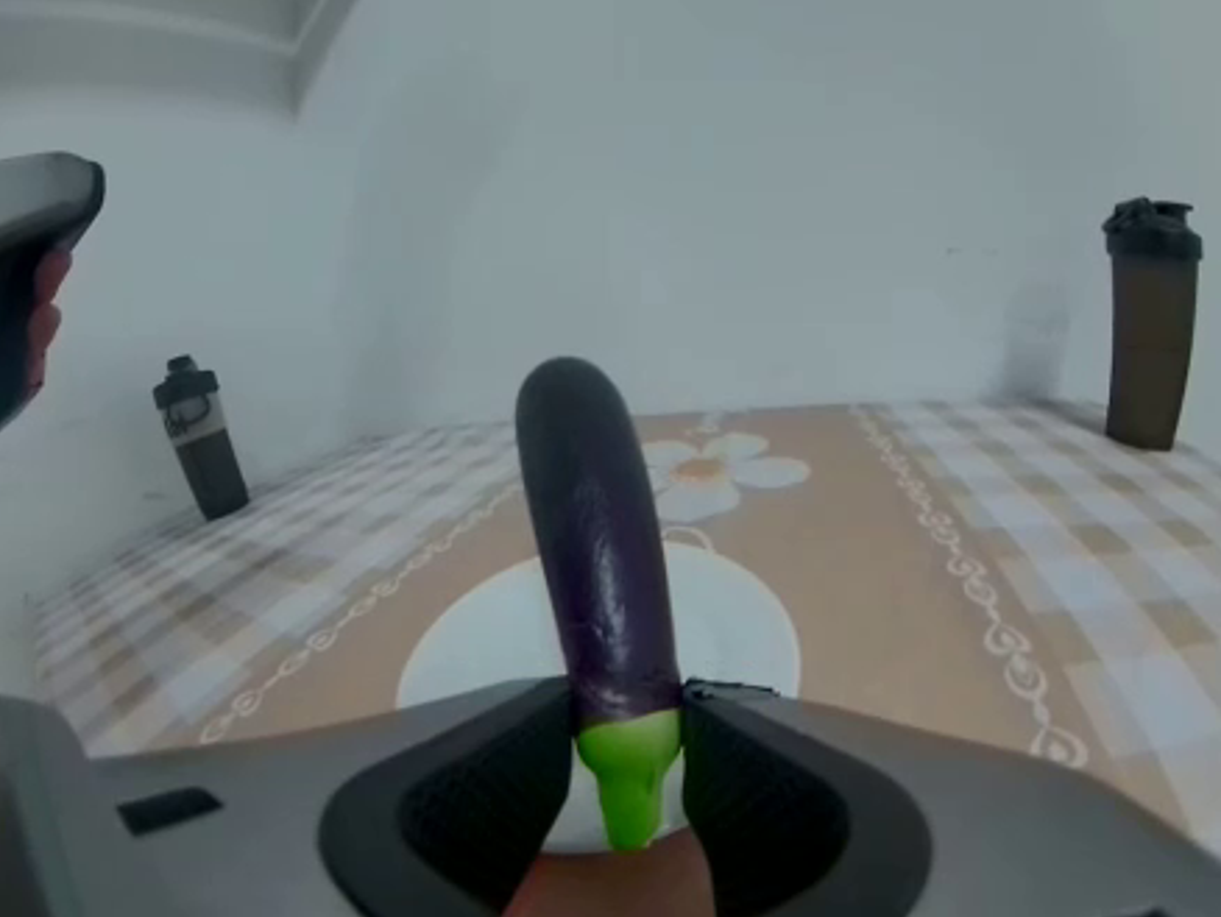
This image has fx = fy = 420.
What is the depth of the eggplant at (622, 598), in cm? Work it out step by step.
Actual size ≈ 3.0 cm
Edge pixels: (554, 612), (666, 590)
Size in the image = √((666 − 554)² + (612 − 590)²) = 114 px
Depth = focal length × actual size ÷ size in the image = 420 × 3.0 ÷ 114 = 11.1 cm
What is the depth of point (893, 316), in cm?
43.0
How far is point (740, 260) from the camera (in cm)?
46.1
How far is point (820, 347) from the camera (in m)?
0.47
